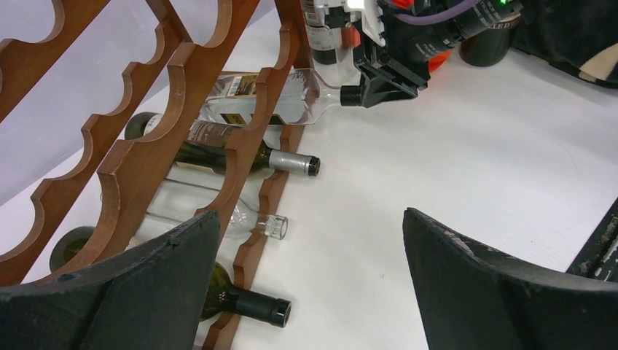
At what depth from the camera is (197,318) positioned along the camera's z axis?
0.390 feet

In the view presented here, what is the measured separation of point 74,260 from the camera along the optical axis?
0.611ft

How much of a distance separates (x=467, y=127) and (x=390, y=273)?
0.249 metres

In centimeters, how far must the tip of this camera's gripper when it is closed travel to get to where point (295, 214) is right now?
29.9

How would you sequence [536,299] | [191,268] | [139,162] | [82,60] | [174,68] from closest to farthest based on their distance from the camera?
[536,299] → [191,268] → [139,162] → [174,68] → [82,60]

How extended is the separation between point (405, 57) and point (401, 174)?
0.177 meters

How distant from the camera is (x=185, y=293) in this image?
0.352ft

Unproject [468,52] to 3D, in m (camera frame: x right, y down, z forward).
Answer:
(0.254, -0.204, 0.512)

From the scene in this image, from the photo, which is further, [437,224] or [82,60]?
[82,60]

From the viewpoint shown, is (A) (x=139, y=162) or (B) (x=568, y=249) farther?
(B) (x=568, y=249)

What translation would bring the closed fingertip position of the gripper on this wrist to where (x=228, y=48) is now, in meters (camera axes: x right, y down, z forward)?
(-0.075, -0.133, 0.132)

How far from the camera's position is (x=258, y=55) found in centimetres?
63.8

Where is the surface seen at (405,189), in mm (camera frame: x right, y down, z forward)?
(126, 19, 434)

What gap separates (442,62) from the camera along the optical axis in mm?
519

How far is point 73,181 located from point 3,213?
32.1 centimetres

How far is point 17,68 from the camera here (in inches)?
11.78

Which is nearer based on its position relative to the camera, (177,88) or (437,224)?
(437,224)

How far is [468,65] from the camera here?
1.722 ft

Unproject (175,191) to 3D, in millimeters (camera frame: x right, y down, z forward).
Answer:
(-186, 20, 421)

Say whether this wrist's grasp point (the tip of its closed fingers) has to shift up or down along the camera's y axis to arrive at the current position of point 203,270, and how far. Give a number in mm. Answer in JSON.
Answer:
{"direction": "down", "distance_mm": 19}

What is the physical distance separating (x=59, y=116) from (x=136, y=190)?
48.6cm

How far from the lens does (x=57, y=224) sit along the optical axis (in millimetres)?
348

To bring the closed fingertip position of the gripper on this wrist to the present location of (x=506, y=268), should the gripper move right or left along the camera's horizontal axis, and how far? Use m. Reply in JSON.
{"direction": "right", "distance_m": 0.050}

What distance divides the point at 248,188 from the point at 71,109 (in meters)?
0.384

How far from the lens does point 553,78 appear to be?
0.482 meters

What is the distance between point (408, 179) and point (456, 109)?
0.147 m

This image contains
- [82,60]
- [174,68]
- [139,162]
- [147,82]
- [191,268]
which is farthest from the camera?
[82,60]
